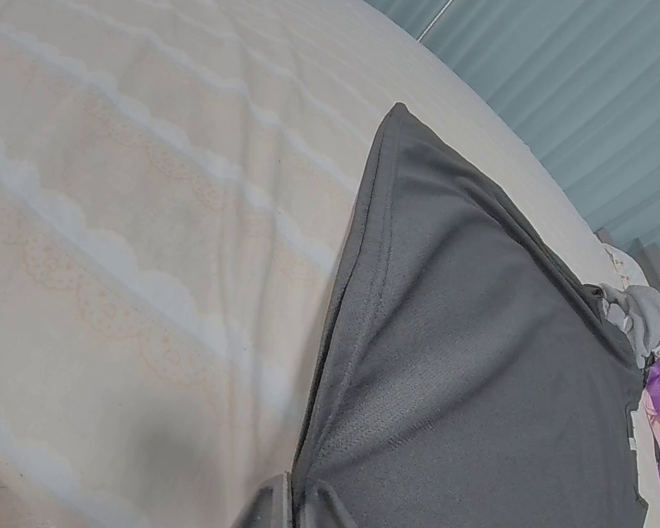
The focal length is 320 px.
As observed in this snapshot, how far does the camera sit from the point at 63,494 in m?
0.066

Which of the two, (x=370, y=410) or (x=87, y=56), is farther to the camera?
(x=87, y=56)

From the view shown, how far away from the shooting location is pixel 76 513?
2.61 inches

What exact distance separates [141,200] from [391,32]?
1008mm

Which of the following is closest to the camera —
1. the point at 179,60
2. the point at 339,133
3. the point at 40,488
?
the point at 40,488

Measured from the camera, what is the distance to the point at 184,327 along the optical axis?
4.44 inches

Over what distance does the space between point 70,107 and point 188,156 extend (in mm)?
71

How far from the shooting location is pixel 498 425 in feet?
0.564

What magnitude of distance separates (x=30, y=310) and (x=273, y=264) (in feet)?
0.339

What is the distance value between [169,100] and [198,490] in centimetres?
20.5

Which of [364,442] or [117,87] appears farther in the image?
[117,87]

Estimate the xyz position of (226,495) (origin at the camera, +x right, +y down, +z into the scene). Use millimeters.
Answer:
(-34, 78, 89)

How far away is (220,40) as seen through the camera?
0.254 meters

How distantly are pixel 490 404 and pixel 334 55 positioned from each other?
41.6cm

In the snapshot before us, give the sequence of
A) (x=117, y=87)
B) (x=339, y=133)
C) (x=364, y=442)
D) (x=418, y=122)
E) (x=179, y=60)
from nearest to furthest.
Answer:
1. (x=364, y=442)
2. (x=117, y=87)
3. (x=179, y=60)
4. (x=339, y=133)
5. (x=418, y=122)

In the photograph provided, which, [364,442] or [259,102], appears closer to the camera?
[364,442]

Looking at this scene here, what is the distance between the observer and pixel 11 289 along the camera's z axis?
82mm

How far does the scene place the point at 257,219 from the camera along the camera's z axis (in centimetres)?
16.1

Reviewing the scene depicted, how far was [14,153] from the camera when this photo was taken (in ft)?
0.341

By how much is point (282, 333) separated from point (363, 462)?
0.065 meters

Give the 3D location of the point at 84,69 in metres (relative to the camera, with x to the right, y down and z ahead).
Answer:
(-0.143, -0.125, 0.152)

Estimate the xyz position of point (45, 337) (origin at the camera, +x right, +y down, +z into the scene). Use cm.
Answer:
(-9.6, 2.2, 8.3)

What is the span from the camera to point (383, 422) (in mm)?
130
